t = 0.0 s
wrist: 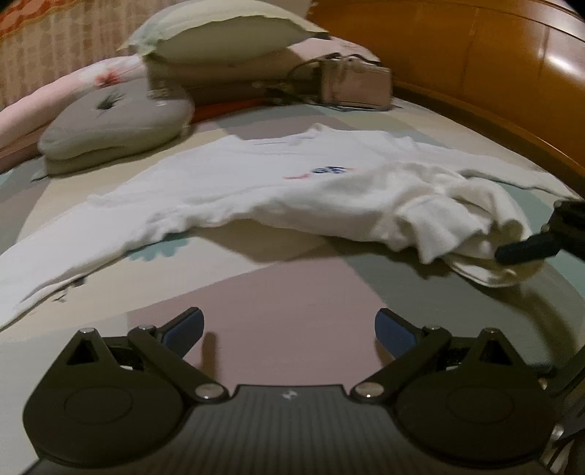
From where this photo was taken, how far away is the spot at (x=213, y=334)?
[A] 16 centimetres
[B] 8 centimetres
[A] 16 centimetres
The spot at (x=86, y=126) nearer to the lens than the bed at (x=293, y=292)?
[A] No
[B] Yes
[A] No
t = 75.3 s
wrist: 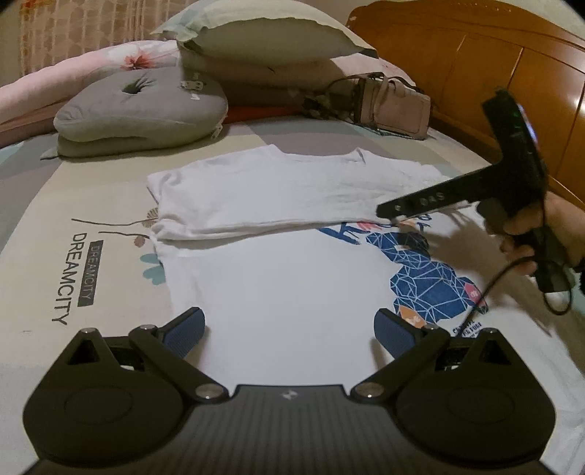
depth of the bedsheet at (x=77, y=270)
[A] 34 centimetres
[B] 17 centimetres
[B] 17 centimetres
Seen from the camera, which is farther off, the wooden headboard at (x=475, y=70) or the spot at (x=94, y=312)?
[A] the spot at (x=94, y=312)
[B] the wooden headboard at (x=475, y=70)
[B] the wooden headboard at (x=475, y=70)
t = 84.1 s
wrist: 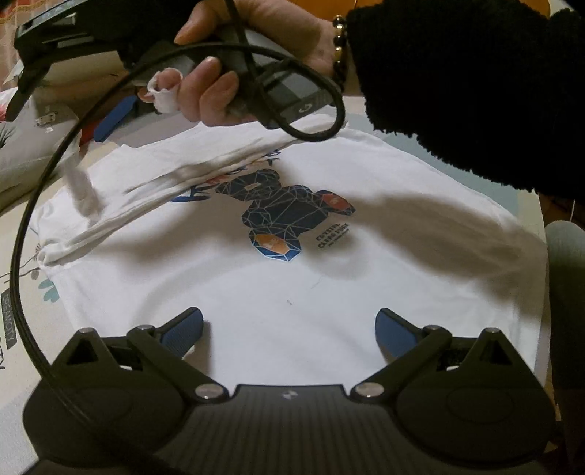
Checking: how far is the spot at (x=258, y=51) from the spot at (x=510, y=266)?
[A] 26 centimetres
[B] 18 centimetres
[A] 26 centimetres
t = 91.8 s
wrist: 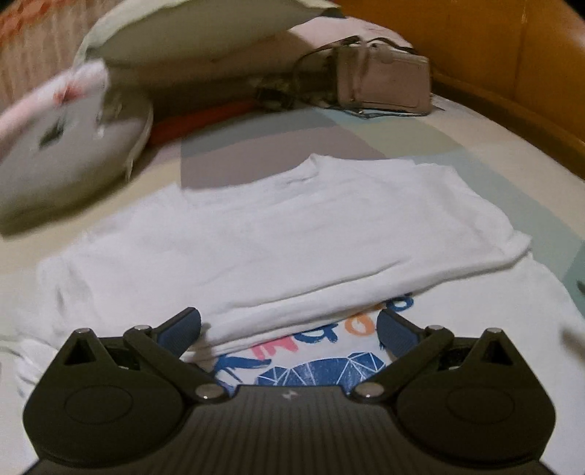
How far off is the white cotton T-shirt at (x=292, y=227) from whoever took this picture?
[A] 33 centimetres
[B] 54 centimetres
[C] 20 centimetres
[C] 20 centimetres
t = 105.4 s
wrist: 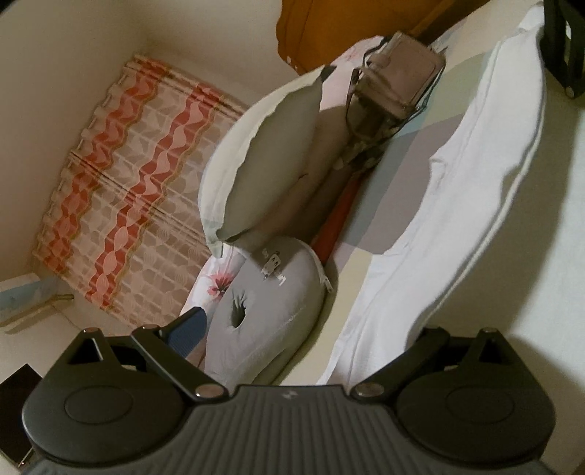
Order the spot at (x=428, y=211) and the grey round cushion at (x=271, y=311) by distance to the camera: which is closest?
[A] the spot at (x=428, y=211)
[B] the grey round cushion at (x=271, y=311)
[A] the spot at (x=428, y=211)
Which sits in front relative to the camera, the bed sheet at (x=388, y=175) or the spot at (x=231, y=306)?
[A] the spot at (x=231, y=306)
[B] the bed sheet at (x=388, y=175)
[B] the bed sheet at (x=388, y=175)
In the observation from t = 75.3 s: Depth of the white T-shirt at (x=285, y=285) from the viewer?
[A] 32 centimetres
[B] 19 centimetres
[B] 19 centimetres
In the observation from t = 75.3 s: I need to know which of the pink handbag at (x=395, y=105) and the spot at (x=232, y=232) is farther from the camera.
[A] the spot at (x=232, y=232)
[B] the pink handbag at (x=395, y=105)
[B] the pink handbag at (x=395, y=105)
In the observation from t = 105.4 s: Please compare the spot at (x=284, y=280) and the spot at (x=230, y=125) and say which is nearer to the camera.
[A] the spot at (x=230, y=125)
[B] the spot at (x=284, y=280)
[B] the spot at (x=284, y=280)
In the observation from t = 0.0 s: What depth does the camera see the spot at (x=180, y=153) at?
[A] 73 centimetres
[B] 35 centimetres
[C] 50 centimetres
[B] 35 centimetres
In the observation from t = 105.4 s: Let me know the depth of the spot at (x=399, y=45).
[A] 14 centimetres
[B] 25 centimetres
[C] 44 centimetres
[C] 44 centimetres
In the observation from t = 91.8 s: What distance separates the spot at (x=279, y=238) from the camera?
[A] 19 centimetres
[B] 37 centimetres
[A] 19 centimetres
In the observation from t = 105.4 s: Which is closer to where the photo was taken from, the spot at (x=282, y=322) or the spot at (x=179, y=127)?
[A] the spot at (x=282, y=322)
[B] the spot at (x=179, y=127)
[A] the spot at (x=282, y=322)
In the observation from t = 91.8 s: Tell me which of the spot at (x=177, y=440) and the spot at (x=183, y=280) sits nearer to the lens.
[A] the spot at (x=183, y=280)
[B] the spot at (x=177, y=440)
[B] the spot at (x=177, y=440)
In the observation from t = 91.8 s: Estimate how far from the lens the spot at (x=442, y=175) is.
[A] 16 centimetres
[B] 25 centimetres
[B] 25 centimetres
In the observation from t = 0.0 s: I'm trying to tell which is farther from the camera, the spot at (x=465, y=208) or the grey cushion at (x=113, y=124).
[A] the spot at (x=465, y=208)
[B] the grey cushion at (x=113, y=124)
[B] the grey cushion at (x=113, y=124)
